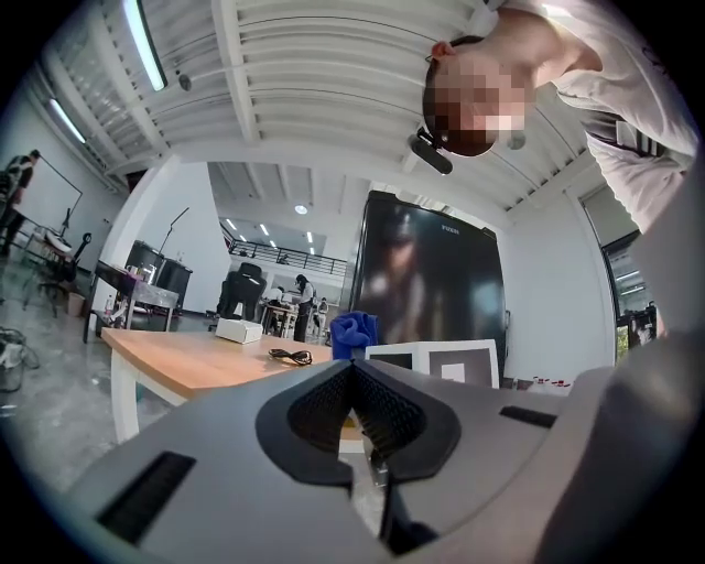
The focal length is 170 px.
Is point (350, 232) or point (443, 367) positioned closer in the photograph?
point (443, 367)

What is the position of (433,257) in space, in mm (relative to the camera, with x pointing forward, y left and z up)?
(340, -182, 48)

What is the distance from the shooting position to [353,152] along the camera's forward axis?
1700mm

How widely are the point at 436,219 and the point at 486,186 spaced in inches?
97.05

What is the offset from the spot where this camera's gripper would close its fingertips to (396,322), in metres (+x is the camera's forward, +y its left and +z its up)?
(0.185, -0.076, -0.026)

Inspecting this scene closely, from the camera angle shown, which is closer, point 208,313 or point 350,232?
point 208,313

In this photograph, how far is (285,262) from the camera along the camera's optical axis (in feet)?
17.968

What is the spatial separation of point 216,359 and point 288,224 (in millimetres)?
5481

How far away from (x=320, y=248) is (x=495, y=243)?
550.7 centimetres

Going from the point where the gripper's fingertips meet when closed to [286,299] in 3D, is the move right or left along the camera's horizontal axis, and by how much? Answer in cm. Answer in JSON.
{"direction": "left", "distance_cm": 146.8}

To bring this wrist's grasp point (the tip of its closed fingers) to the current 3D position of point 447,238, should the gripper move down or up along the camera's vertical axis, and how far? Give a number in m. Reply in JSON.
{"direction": "up", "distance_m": 0.151}

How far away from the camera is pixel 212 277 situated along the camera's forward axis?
158.39 inches

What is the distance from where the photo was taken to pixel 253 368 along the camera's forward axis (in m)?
0.386

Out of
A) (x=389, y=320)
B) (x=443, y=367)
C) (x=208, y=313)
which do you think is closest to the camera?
(x=443, y=367)

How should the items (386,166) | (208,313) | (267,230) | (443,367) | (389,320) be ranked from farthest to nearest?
(267,230)
(208,313)
(386,166)
(389,320)
(443,367)

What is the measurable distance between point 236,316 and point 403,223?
216.5cm

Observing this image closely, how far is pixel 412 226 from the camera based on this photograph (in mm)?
353

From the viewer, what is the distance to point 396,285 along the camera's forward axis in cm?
31.3

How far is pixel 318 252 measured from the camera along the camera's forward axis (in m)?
5.609

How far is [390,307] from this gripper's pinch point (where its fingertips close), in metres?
0.202

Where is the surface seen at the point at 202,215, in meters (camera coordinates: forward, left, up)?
(2.977, 3.441, 1.489)

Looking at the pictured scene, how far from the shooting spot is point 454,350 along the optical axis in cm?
10.1

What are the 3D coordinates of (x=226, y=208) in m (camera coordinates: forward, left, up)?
(4.638, 4.189, 2.393)

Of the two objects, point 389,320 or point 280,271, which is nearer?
point 389,320

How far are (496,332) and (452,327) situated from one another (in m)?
0.152

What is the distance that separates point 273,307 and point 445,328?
3.098m

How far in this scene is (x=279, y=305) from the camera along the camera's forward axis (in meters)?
3.279
